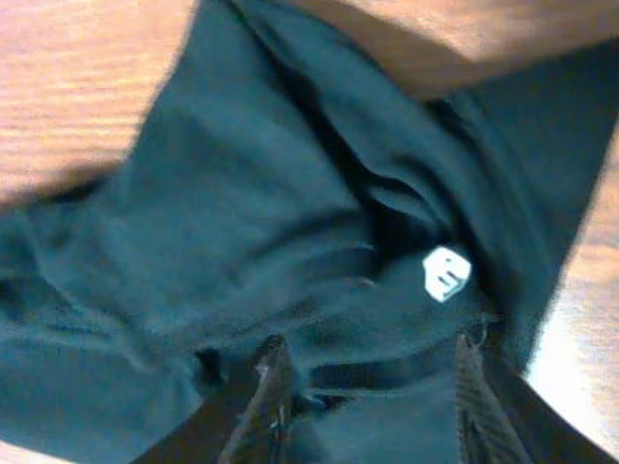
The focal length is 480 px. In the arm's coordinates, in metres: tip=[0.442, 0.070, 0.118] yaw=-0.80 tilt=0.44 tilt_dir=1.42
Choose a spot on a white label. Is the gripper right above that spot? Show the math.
White label: pixel (447, 266)
Going straight down, the gripper lands at: (439, 263)
Gap right in the image ≈ 0.003 m
Gap up in the image ≈ -0.001 m
Image right, in the arm's axes = (cos(yaw), sin(yaw)) = (cos(-0.80), sin(-0.80)) = (0.697, -0.717)
Image up, in the arm's axes = (-sin(yaw), cos(yaw)) = (0.717, 0.697)
Move = gap right · image right + gap up · image up = 0.003 · (0.697, -0.717) + (-0.001) · (0.717, 0.697) = (0.001, -0.003) m
Goal = tip + move = (0.442, 0.070) + (0.001, -0.003) = (0.443, 0.067) m
Length of the move = √(0.001² + (-0.003)²) = 0.003 m
Lined up (within 0.02 m)? 0.003 < 0.02, so yes
